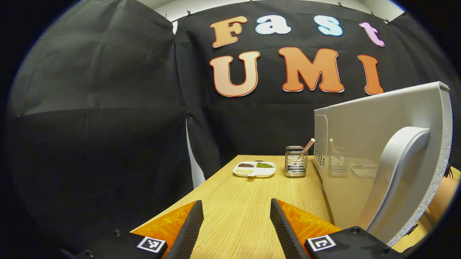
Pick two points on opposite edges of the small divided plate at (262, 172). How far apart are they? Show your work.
Physical span ~ 16.6 cm
Edge pixels: (233, 169), (275, 169)
Span in pixels = 275 - 233 = 42 px
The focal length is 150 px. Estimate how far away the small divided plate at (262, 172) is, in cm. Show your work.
Distance = focal length * physical span / span in pixels = 150 * 16.6 / 42 = 59.3 cm
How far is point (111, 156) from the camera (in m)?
0.49
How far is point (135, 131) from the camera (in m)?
0.62
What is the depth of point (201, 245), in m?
0.19
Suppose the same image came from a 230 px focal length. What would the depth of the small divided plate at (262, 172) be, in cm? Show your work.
Distance = focal length * physical span / span in pixels = 230 * 16.6 / 42 = 90.9 cm
